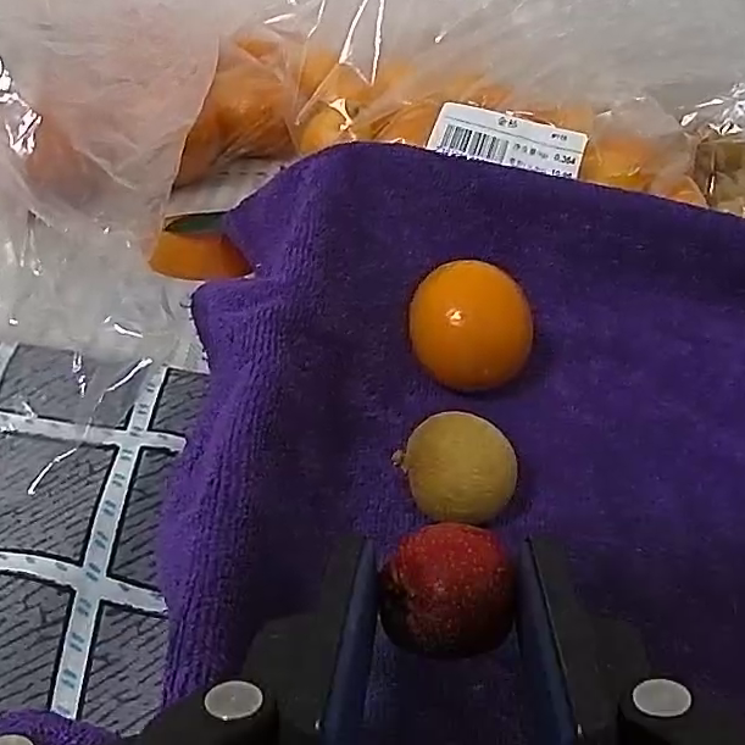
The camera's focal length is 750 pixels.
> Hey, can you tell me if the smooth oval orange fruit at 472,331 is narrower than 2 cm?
No
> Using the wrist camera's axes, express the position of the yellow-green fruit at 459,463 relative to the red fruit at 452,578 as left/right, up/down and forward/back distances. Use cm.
Right by 0 cm, up by 1 cm, forward by 5 cm
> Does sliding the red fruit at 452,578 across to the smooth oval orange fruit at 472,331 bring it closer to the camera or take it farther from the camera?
Farther
